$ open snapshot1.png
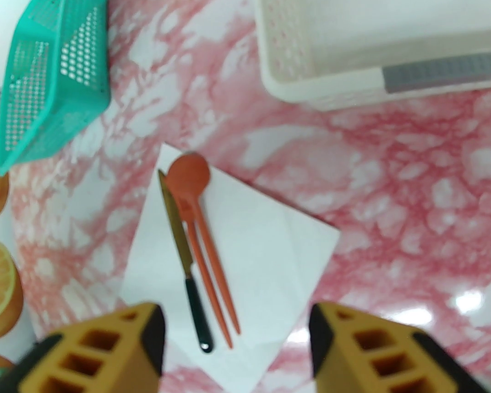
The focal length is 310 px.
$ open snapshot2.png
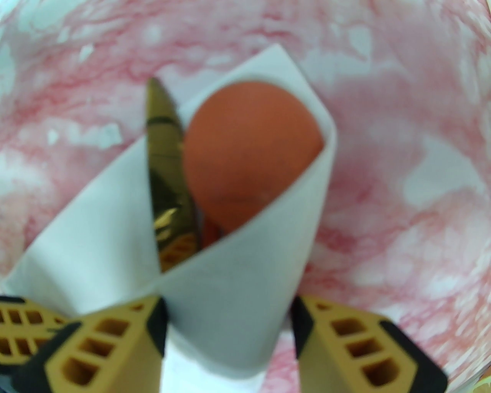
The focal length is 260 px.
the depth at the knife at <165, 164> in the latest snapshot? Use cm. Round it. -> 8
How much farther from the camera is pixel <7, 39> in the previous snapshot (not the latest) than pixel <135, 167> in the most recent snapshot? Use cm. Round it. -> 39
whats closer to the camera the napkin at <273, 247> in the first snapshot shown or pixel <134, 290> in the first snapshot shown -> napkin at <273, 247> in the first snapshot shown
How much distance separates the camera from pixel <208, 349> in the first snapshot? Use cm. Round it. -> 27
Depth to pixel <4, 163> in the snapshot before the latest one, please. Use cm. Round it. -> 34
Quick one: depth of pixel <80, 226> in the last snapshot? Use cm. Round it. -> 9
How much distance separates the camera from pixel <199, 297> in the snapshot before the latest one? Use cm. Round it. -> 28
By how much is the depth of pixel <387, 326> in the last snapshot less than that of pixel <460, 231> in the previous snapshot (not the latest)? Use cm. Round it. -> 12
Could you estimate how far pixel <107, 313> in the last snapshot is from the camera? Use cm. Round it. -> 7
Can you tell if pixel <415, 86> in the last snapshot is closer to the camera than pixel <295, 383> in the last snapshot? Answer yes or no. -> Yes.
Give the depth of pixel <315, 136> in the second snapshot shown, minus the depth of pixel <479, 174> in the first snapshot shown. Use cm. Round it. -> -10
